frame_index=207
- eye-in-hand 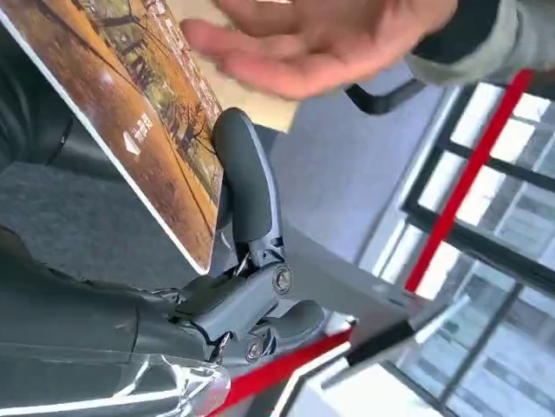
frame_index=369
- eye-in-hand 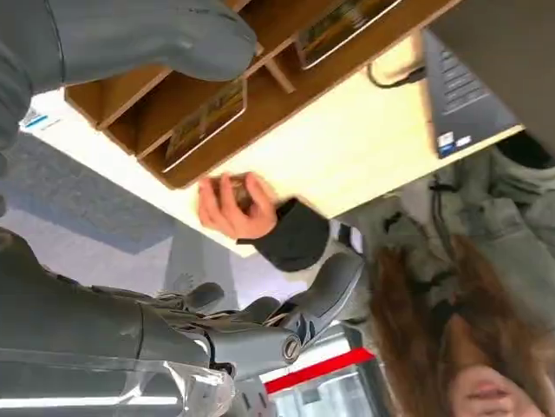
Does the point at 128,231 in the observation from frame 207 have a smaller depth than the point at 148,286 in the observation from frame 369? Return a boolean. true
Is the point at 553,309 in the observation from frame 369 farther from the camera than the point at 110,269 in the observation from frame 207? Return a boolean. false
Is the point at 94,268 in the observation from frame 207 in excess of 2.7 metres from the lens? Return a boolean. false
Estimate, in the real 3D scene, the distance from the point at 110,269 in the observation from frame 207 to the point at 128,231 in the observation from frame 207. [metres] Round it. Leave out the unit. 0.2
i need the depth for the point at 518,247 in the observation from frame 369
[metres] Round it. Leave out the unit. 0.7
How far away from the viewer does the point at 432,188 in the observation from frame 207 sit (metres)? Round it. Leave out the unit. 3.5
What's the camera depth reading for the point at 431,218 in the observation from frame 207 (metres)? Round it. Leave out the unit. 3.4
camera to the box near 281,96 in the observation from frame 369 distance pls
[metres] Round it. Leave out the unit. 0.2
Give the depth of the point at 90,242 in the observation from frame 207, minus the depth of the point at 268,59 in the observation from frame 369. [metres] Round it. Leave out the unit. 1.2
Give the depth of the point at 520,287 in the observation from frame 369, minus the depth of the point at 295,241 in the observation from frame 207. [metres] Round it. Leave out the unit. -0.7
